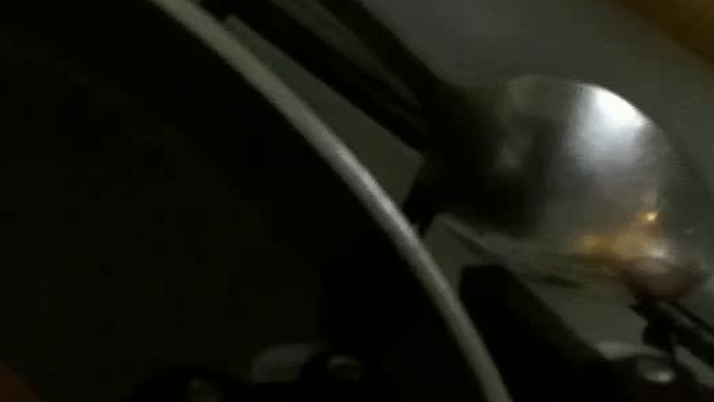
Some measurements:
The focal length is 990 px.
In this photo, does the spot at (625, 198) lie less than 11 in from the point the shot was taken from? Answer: yes
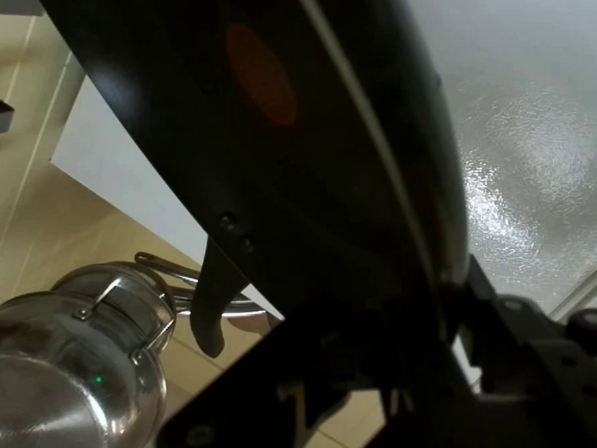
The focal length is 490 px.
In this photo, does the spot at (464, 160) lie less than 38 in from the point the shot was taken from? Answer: yes
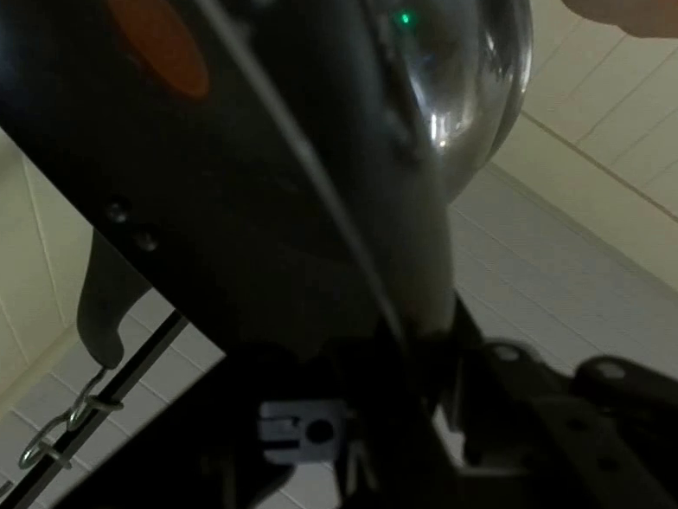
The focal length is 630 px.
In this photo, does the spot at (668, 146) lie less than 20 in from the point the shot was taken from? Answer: no
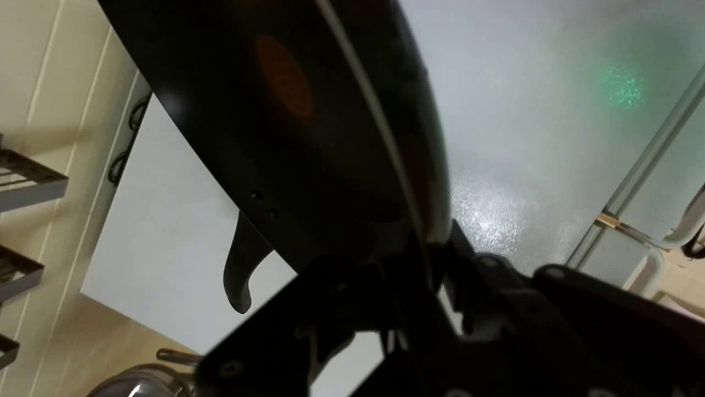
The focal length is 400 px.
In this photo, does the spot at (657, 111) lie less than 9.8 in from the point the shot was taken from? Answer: no
